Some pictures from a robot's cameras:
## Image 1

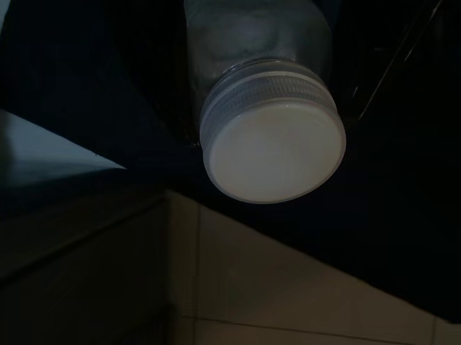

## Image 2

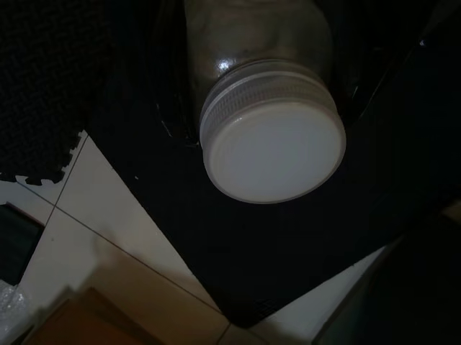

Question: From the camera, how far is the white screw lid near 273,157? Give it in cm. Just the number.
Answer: 7.1

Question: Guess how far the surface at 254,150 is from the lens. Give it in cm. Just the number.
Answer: 6.8

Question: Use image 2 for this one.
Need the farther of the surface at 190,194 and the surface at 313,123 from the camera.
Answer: surface at 190,194

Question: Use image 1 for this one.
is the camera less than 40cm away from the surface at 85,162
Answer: no

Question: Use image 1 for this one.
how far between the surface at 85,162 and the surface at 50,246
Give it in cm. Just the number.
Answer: 42.6

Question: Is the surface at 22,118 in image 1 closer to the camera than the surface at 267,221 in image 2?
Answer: no

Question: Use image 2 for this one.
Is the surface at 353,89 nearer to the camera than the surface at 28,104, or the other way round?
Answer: surface at 353,89

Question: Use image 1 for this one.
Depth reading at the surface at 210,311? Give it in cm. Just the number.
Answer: 78.1

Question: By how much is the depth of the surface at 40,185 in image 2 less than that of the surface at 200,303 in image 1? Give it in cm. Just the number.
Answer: 12.0

